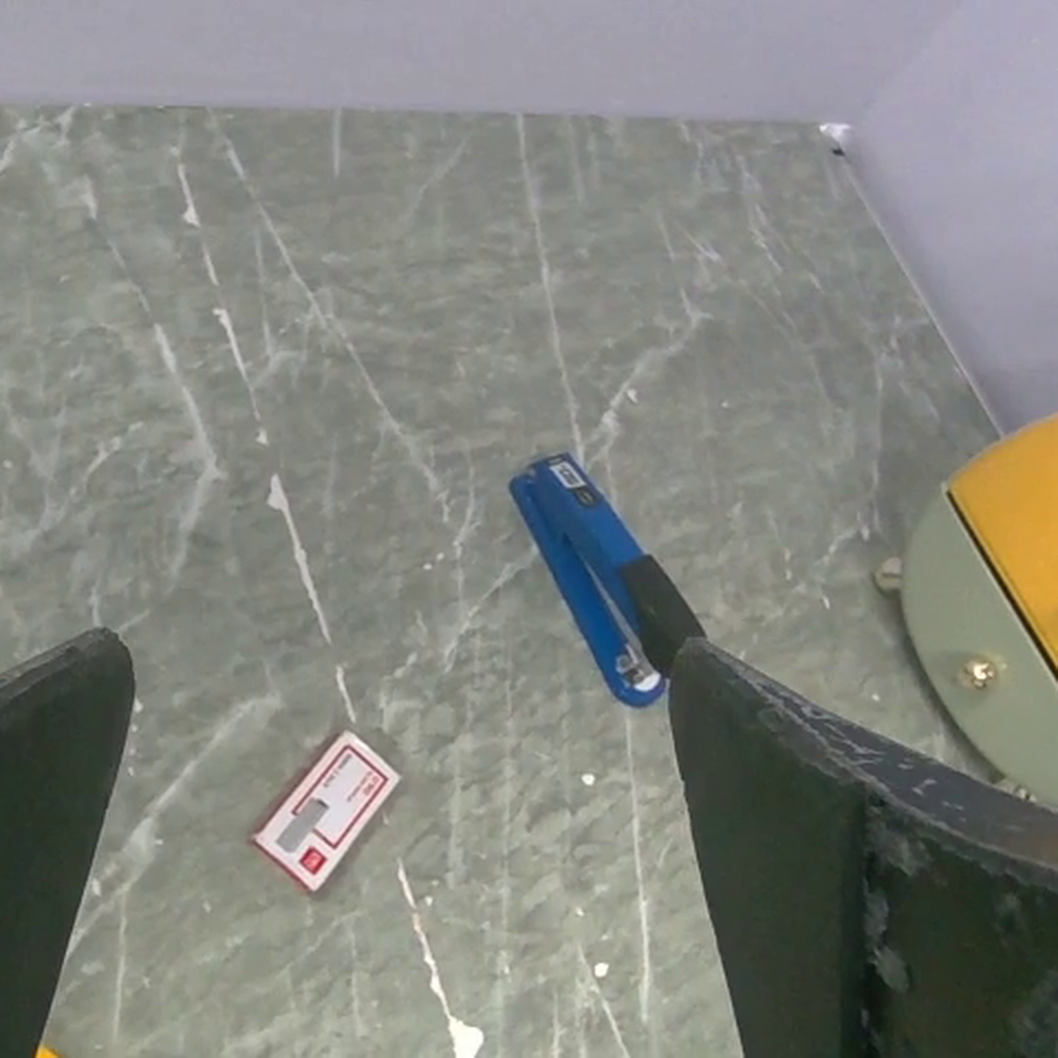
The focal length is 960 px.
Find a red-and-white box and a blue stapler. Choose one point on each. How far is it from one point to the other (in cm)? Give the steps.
Red-and-white box: at (309, 832), depth ~ 44.1 cm
Blue stapler: at (633, 618), depth ~ 51.9 cm
Offset across the image ~ 19.0 cm
Depth offset = 51.9 - 44.1 = 7.8 cm
Distance = sqrt(offset across the image**2 + depth offset**2) = sqrt(19.0**2 + 7.8**2) = 20.5 cm
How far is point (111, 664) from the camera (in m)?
0.141
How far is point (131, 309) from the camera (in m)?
0.542
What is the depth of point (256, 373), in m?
0.553
